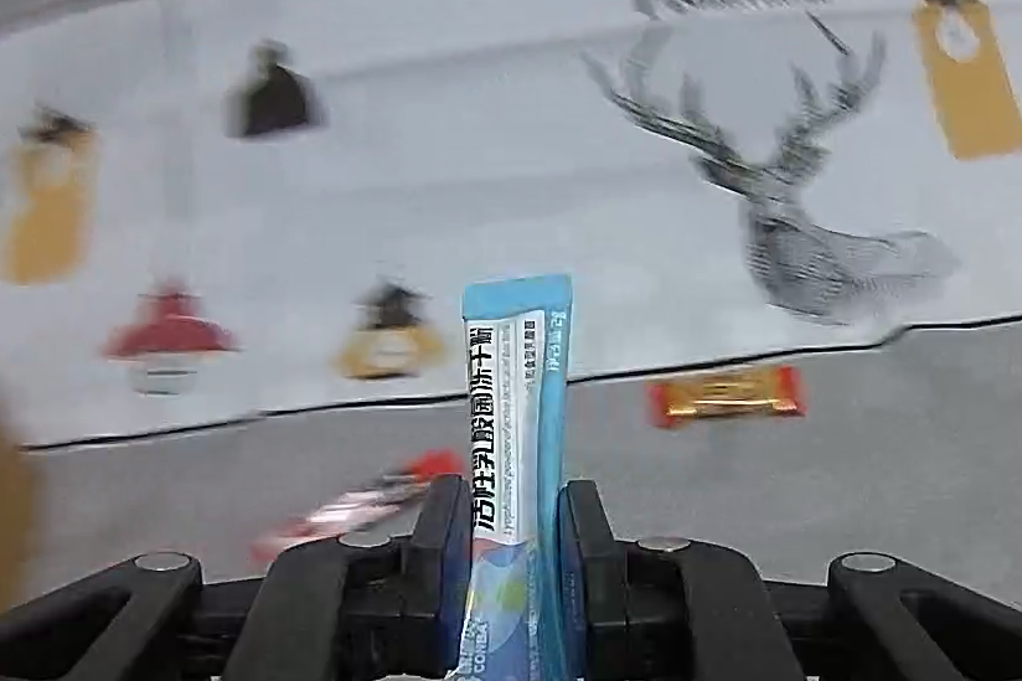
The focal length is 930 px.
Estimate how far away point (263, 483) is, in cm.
43.1
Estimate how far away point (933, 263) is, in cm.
49.5
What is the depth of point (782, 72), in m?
0.54
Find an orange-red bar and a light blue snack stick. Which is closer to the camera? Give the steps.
Orange-red bar: pixel (729, 400), depth: about 44.0 cm
Light blue snack stick: pixel (512, 431), depth: about 14.7 cm
Compare the depths: 14.7 < 44.0
Closer to the camera: light blue snack stick
